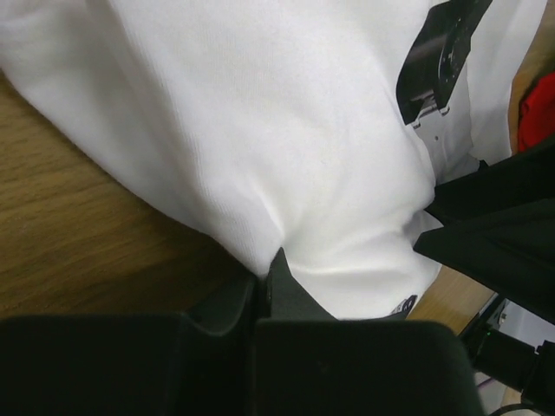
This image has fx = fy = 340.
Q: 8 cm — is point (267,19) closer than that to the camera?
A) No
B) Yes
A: A
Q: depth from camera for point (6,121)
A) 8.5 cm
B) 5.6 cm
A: A
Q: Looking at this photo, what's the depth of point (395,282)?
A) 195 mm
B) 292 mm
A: A
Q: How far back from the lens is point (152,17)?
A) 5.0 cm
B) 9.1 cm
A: B
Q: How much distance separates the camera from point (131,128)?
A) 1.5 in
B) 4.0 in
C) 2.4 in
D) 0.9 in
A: B
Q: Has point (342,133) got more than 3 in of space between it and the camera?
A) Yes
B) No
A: A
